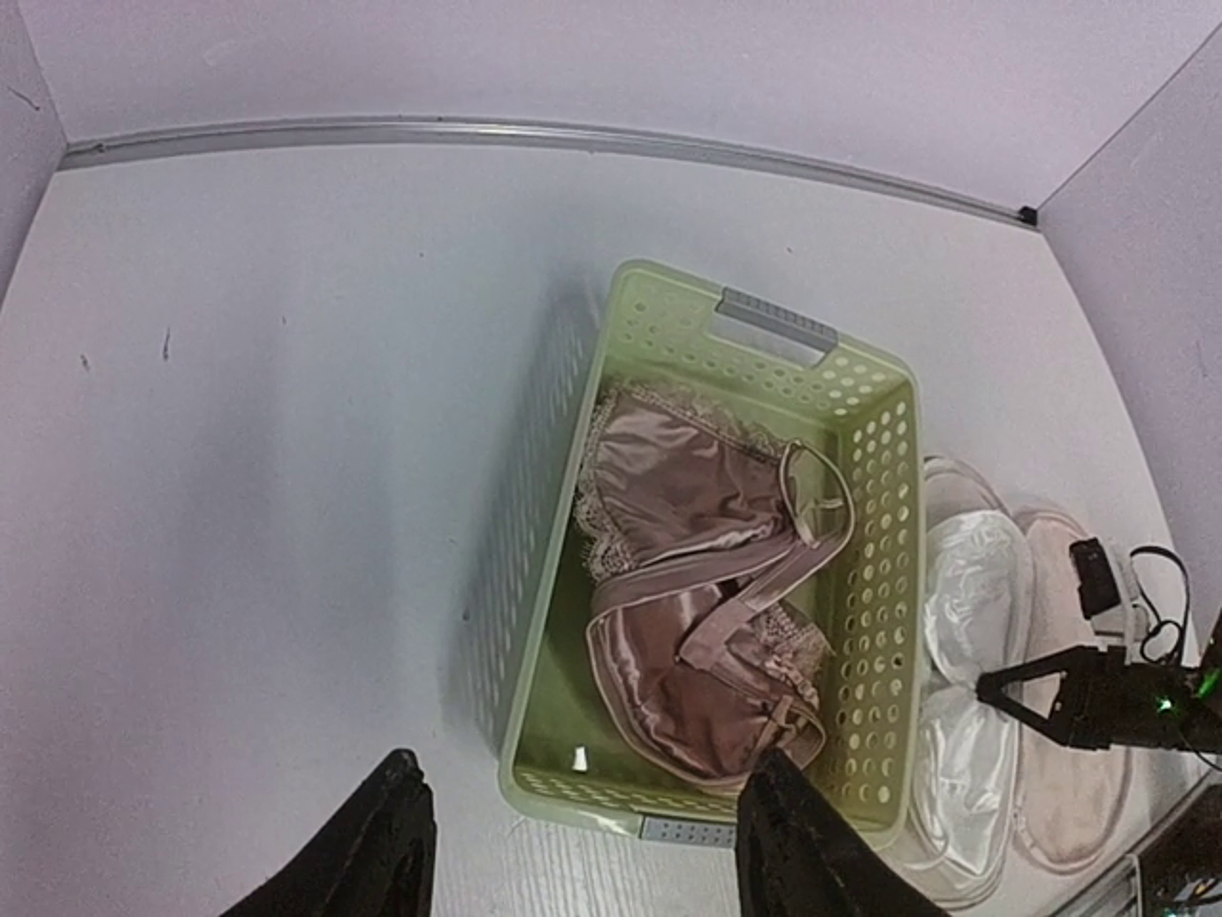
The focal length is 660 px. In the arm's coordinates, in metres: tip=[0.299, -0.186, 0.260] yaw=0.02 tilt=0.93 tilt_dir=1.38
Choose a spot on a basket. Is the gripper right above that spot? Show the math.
Basket: at (795, 377)
Spot straight below the gripper: (459, 753)
Offset right in the image ~ 0.194 m
Offset up in the image ~ 0.229 m
Image right, in the arm's axes = (cos(yaw), sin(yaw)) = (cos(0.02), sin(0.02)) = (1.000, 0.020)
Image up, in the arm's axes = (-sin(yaw), cos(yaw)) = (-0.020, 1.000)
Move = offset right * image right + offset up * image up = 0.194 * (1.000, 0.020) + 0.229 * (-0.020, 1.000) = (0.189, 0.233) m
New position = tip + move = (0.299, -0.186) + (0.189, 0.233) = (0.488, 0.047) m
Length of the move = sqrt(0.189**2 + 0.233**2) = 0.300 m
Lined up (within 0.02 m)? 0.300 >= 0.02, so no
